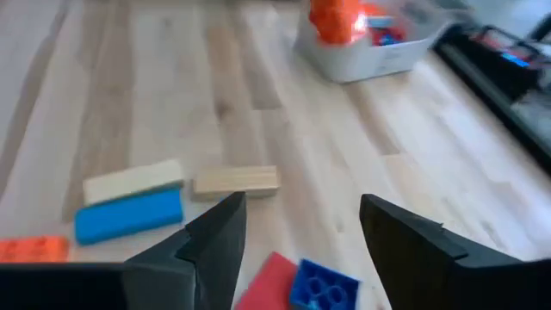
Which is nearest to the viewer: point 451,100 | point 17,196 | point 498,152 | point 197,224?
point 197,224

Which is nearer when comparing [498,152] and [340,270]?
[340,270]

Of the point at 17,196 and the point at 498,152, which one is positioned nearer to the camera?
the point at 17,196

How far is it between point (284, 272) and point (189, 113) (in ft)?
0.650

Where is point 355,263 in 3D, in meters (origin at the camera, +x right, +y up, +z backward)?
(0.066, -0.092, -0.240)

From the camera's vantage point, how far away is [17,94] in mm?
285

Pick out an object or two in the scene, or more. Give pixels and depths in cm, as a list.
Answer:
- blue bar (129, 214): 21.6 cm

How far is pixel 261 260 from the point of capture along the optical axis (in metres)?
0.228

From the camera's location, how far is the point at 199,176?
24.8 centimetres

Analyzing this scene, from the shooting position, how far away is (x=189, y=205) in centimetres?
24.6

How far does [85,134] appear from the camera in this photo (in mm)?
271

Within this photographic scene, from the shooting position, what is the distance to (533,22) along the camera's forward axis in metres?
2.921

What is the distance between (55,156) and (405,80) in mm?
457

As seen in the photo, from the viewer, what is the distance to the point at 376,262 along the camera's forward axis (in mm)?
91

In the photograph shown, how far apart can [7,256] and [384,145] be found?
0.350 meters

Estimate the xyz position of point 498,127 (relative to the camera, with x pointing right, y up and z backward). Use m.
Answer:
(0.318, 0.042, -0.402)

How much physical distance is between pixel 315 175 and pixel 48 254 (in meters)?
0.224

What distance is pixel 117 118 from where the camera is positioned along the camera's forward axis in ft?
0.950
